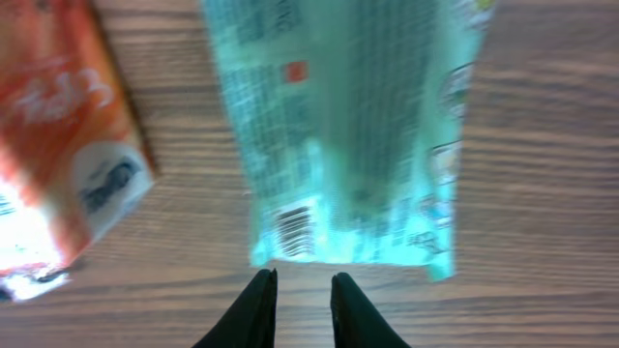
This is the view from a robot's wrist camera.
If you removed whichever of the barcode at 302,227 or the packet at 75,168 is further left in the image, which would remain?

the barcode

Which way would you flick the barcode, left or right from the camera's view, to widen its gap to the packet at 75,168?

right

